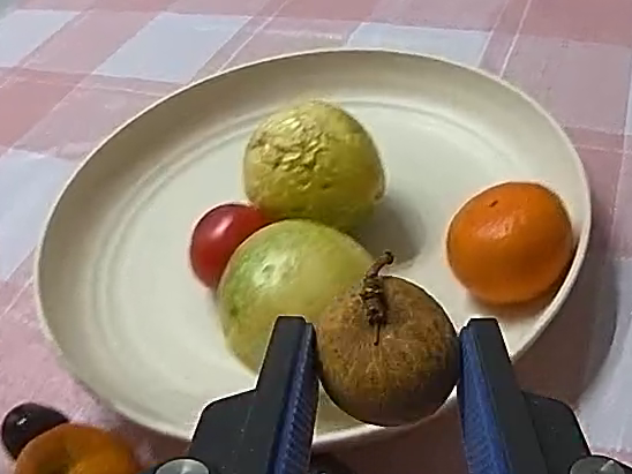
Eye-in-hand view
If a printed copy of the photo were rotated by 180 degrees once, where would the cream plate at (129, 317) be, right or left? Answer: right
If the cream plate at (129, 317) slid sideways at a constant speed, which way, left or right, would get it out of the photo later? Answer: right
